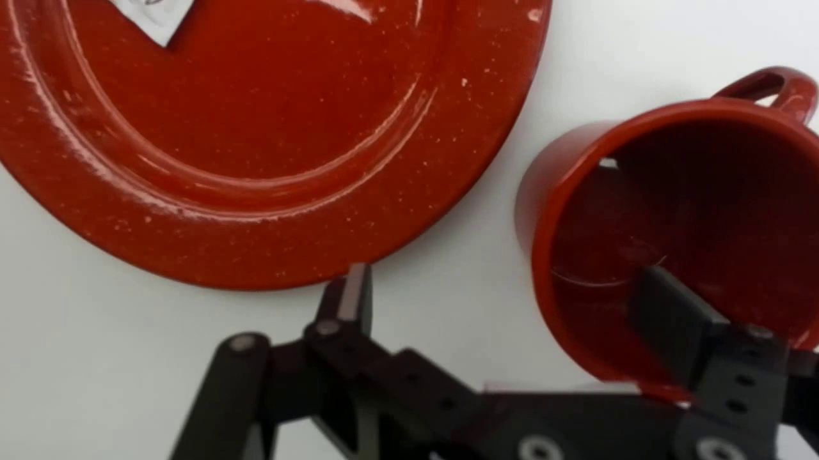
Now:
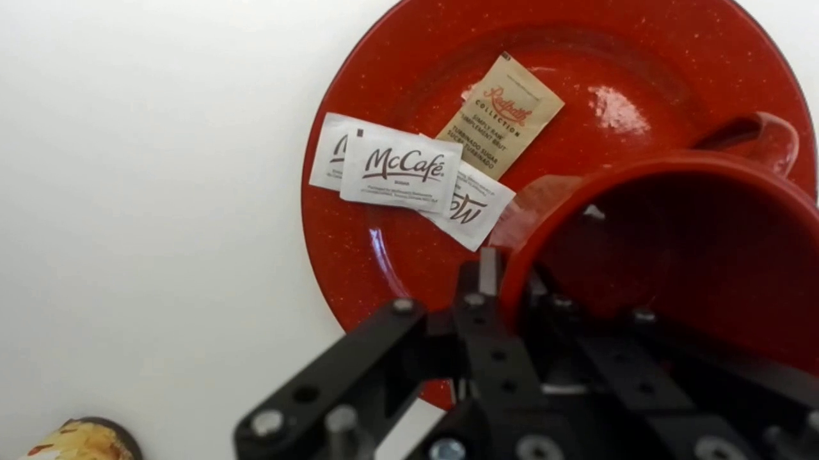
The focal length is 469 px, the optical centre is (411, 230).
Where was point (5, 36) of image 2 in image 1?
out of view
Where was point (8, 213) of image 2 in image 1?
out of view
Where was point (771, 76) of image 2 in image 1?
out of view
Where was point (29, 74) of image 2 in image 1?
out of view
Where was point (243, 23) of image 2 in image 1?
out of view
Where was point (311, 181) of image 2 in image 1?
out of view
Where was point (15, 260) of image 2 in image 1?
out of view
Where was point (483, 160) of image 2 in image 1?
out of view
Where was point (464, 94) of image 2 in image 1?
out of view
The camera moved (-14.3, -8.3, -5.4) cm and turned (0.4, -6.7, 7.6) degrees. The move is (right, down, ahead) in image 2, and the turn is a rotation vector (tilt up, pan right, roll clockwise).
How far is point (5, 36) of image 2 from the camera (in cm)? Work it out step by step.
Same point in image 1: out of view, so can't triangulate
Depth by eye ≈ 29.1 cm
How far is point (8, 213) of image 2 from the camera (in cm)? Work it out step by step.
Same point in image 1: out of view, so can't triangulate
Depth by eye ≈ 32.2 cm
